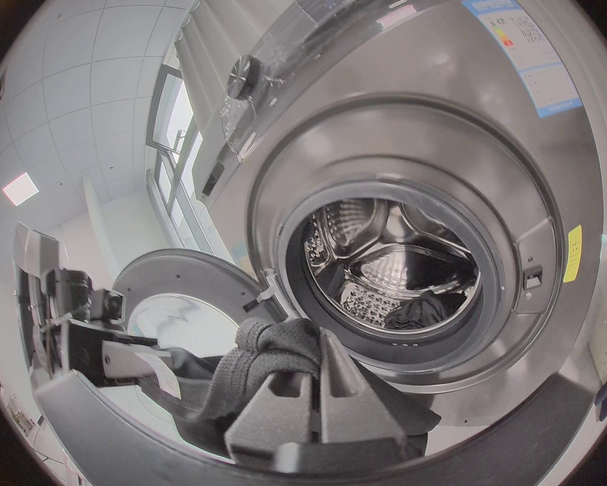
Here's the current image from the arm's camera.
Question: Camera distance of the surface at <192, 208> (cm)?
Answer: 232.9 cm

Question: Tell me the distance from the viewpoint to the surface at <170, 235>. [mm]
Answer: 3080 mm

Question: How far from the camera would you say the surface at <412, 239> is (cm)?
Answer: 40.9 cm

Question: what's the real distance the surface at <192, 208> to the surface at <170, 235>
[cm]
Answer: 136.6 cm

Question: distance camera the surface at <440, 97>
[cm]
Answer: 8.2 cm

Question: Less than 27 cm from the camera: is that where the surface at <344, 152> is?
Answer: Yes

